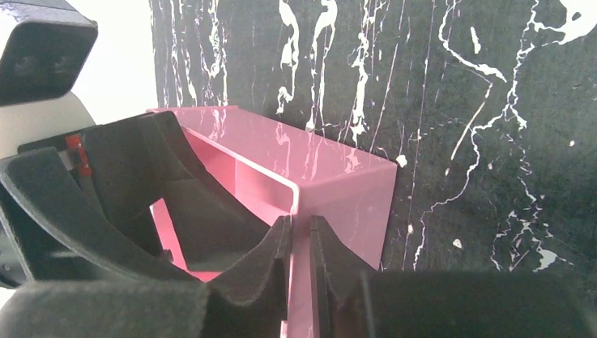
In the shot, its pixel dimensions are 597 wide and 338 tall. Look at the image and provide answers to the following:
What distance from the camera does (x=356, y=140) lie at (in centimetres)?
20.8

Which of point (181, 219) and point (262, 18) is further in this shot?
point (262, 18)

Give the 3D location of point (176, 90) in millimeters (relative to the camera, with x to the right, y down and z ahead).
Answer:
(-169, -108, 491)

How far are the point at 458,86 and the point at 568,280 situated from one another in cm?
8.7

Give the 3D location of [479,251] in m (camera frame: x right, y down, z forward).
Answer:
(0.080, 0.037, 0.152)

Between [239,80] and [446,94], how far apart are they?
212 millimetres

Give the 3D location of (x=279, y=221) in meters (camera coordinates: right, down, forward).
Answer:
(-0.007, 0.020, 0.132)

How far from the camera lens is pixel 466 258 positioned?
158mm

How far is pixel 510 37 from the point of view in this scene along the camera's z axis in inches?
5.17

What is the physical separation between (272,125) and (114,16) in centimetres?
46.6

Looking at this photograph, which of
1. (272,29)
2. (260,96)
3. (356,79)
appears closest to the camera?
(356,79)

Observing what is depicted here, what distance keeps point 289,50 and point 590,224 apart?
20.2cm

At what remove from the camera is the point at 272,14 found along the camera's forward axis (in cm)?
26.6

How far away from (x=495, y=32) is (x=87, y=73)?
0.603 metres

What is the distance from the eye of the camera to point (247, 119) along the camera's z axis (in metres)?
0.267

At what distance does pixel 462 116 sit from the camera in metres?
0.151

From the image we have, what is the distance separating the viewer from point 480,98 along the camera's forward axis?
0.144 m

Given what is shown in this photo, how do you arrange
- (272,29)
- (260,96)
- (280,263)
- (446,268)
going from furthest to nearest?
(260,96), (272,29), (446,268), (280,263)

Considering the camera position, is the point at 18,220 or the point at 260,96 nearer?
the point at 18,220

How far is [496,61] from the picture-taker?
13.6 cm

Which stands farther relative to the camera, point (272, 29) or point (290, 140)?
point (272, 29)

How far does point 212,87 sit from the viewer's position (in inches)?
14.96

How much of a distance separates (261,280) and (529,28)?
128mm
